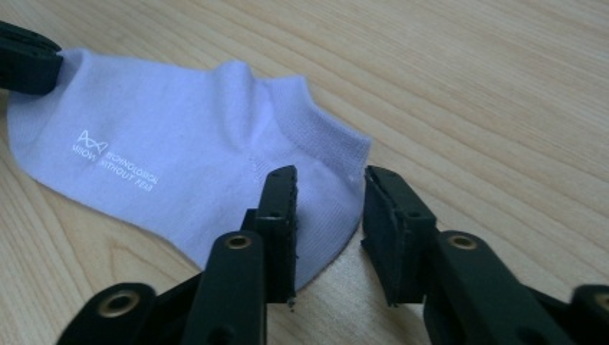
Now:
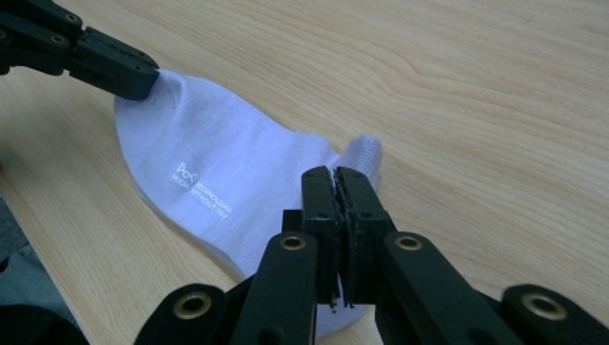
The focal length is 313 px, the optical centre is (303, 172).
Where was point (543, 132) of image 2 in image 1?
out of view
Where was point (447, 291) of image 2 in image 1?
on the gripper
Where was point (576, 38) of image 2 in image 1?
out of view
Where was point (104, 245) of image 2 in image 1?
out of view
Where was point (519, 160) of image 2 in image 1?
out of view
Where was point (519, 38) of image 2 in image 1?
out of view
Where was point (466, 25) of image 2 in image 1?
out of view
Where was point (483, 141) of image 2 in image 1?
out of view
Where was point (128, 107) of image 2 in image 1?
moved
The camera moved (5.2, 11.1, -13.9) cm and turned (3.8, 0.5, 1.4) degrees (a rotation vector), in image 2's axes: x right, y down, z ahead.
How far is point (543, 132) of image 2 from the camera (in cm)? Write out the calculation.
Same point in image 1: out of view, so can't triangulate
Depth by eye ≈ 18.2 cm
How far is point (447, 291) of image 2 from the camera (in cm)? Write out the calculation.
Same point in image 1: it moves with the camera, so can't triangulate
Depth by eye ≈ 5.5 cm
